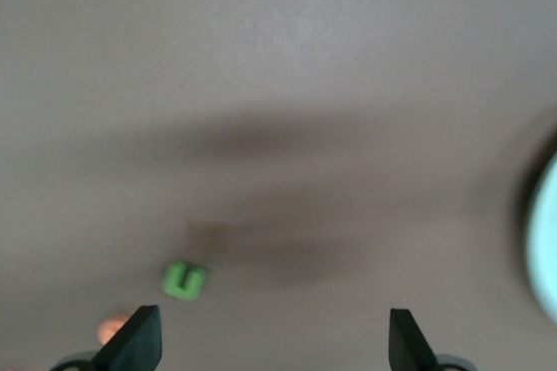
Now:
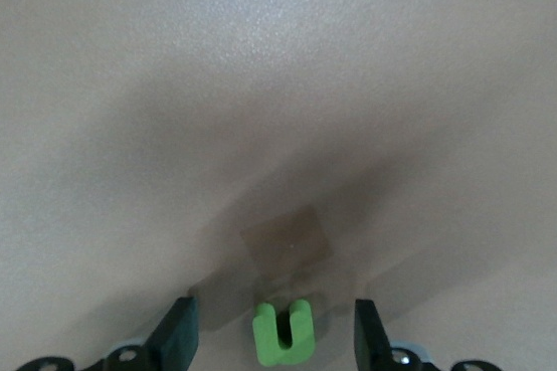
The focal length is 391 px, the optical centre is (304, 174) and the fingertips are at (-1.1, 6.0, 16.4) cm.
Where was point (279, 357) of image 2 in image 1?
[176, 292]
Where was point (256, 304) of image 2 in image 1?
[173, 259]
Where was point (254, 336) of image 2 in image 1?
[165, 275]
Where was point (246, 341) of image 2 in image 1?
[158, 275]
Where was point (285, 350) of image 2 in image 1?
[181, 290]
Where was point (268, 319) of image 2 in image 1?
[176, 268]
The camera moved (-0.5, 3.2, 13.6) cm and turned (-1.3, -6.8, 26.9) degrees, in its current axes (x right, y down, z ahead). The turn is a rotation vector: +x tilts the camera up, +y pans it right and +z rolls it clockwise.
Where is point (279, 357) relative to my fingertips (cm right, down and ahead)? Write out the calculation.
Match in image 1: (176, 292)
Lens distortion: small
With the camera's turn undone = (176, 292) rotated by (1.3, 6.8, -26.9) degrees = (287, 313)
Disparity in y = 313 - 357 = -44 px
Pixels from centre = 313 - 174 = 139 px
Depth = (focal length · move down - pixels from centre · move ahead) / disparity = (391 · 3.2 - 139 · 13.6) / (-44) = (1251.2 - 1890.4) / (-44) = -639.2 / (-44) = 14.5 cm
Right of the camera = (x - centre x) · depth / focal length = (279 - 304) · 14.5 / 391 = -0.9 cm
Down from the camera = (y - centre y) · depth / focal length = (357 - 174) · 14.5 / 391 = 6.8 cm
From the fingertips = (right, down, depth) - fingertips = (-0.9, 6.8, 14.5) - (-1.1, 6.0, 16.4) = (0.2, 0.8, -1.9) cm
Is that point where the fingertips would close? yes
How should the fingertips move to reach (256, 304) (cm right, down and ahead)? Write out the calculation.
Match in image 1: (173, 259)
Lens distortion: small, but the parallax is too slight for a reliable depth
Depth by eye ≈ 15.6 cm
Right of the camera = (x - centre x) · depth / focal length = (256 - 304) · 15.6 / 391 = -1.9 cm
Down from the camera = (y - centre y) · depth / focal length = (304 - 174) · 15.6 / 391 = 5.2 cm
From the fingertips = (right, down, depth) - fingertips = (-1.9, 5.2, 15.6) - (-1.1, 6.0, 16.4) = (-0.8, -0.8, -0.8) cm
Is that point where the fingertips would close? yes
